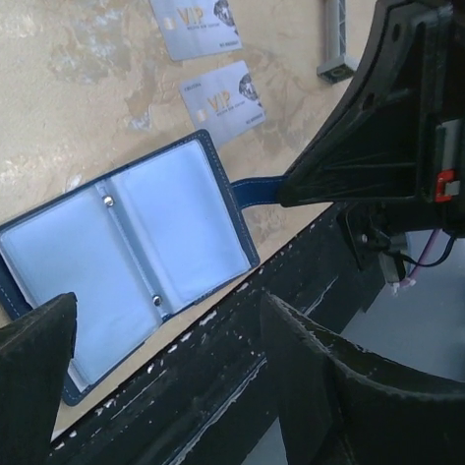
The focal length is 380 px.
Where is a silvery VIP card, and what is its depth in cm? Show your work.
Pixel: (222, 100)
Endpoints: (210, 71), (235, 134)
Apparent size = √((235 - 210)² + (134 - 71)²) = 68 px
Physical size ≈ 5.2 cm
Depth = focal length · physical size / apparent size = 380 · 5.2 / 68 = 29.1 cm
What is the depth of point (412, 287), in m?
0.50
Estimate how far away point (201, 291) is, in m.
0.25
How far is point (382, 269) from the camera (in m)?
0.45
